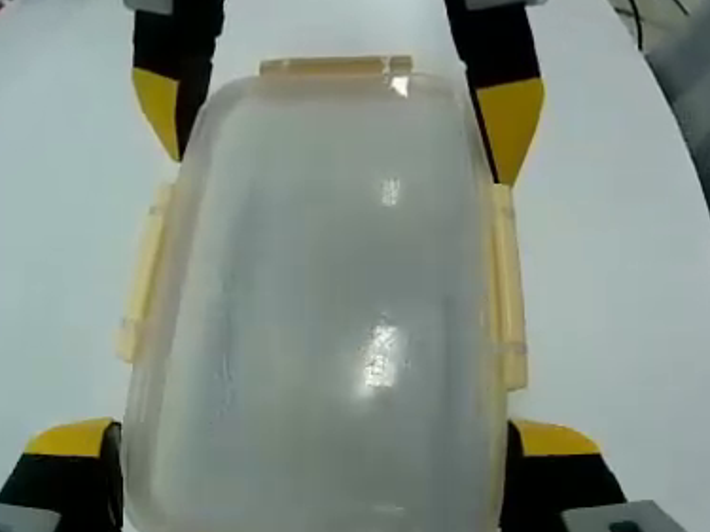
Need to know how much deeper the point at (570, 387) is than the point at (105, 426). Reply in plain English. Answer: Looks like 7.0 centimetres.
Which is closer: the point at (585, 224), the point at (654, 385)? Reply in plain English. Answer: The point at (654, 385), I think.
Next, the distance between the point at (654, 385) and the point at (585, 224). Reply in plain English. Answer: roughly 9.3 centimetres
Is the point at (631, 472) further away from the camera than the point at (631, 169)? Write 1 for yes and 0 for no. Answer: 0
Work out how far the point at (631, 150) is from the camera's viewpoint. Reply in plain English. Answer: 20.6 centimetres or so.
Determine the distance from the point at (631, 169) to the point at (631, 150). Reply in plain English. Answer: The distance is about 1.7 centimetres.
